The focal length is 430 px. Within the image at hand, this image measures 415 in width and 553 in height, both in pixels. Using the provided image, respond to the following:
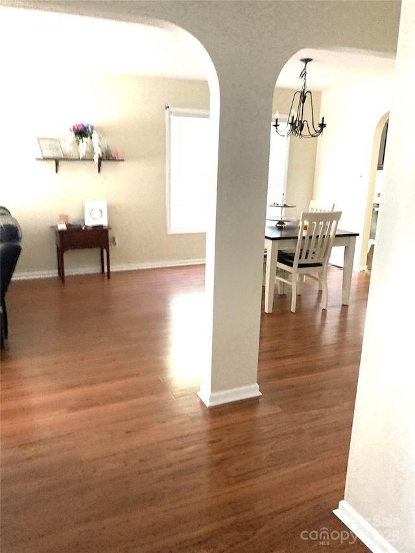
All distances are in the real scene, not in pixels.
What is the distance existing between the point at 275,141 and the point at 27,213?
367cm

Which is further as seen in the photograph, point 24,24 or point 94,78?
point 94,78

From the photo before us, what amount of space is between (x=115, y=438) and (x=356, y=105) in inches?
214

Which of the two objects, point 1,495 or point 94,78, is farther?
point 94,78

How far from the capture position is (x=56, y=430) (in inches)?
96.5

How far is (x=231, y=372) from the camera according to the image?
2742 mm

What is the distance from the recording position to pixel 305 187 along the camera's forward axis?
22.5 ft

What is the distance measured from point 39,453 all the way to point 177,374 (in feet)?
3.64

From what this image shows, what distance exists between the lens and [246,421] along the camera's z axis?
2.57 meters

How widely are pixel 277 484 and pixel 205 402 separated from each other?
2.51 ft

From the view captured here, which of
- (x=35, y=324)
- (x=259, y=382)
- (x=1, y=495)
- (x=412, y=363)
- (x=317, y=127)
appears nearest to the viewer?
(x=412, y=363)

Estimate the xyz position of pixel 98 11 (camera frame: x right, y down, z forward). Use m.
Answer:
(-0.51, -1.24, 2.04)

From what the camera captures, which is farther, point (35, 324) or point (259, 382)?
point (35, 324)

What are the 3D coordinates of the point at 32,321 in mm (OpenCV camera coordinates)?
(-1633, 422, 4047)

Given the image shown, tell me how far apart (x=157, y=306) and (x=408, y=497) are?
3.30 meters

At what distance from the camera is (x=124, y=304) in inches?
181

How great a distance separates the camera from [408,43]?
4.73 ft

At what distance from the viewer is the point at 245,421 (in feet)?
8.41

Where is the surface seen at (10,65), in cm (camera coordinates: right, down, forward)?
(-222, -237, 489)

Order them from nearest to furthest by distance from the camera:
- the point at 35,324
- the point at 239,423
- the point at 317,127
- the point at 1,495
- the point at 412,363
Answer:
the point at 412,363 < the point at 1,495 < the point at 239,423 < the point at 35,324 < the point at 317,127

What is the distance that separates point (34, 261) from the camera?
5523 millimetres

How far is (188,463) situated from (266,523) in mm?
512

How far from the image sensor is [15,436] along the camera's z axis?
2385 mm
